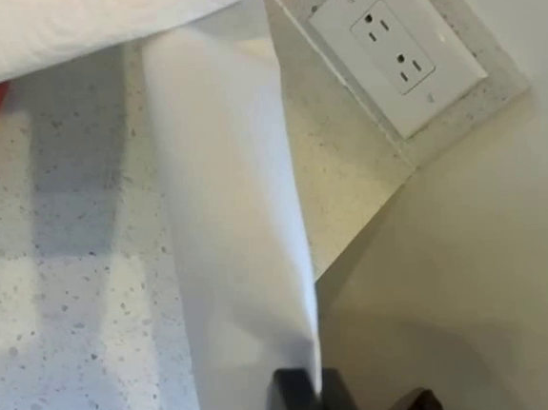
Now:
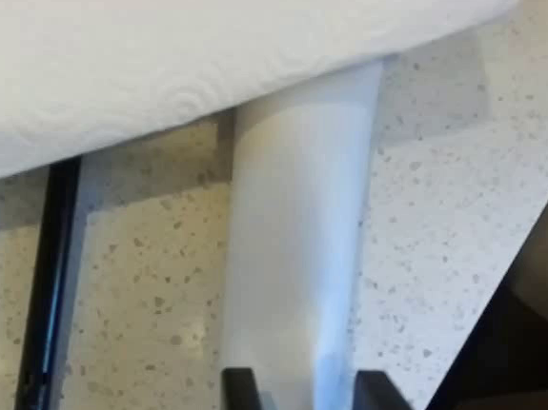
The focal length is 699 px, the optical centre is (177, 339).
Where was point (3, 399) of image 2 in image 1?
out of view
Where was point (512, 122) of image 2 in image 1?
hidden
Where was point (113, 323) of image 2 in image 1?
out of view
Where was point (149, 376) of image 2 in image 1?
out of view
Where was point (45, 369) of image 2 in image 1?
out of view
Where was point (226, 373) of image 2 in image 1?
on the gripper
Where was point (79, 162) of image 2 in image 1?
out of view
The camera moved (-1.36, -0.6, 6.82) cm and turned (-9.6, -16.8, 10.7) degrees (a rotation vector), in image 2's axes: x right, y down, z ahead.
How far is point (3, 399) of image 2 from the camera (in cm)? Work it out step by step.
Match in image 1: out of view, so can't triangulate
Estimated depth ≈ 21.8 cm
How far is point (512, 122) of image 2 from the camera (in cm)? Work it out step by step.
Match in image 1: hidden, so can't triangulate
Estimated depth ≈ 30.4 cm
